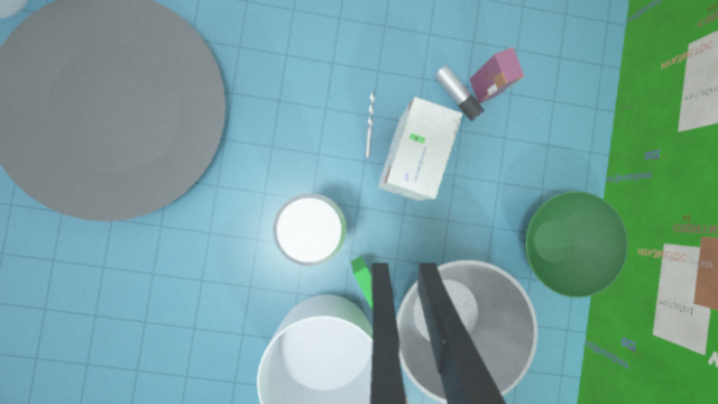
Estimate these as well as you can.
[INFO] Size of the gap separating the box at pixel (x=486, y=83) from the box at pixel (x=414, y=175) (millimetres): 57
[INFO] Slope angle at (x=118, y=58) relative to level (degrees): 0
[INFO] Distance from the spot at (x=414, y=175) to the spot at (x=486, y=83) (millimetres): 140
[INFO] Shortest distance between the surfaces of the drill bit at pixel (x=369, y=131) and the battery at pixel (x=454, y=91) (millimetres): 67
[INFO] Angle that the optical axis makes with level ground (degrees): 86
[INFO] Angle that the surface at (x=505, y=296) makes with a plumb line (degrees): 23
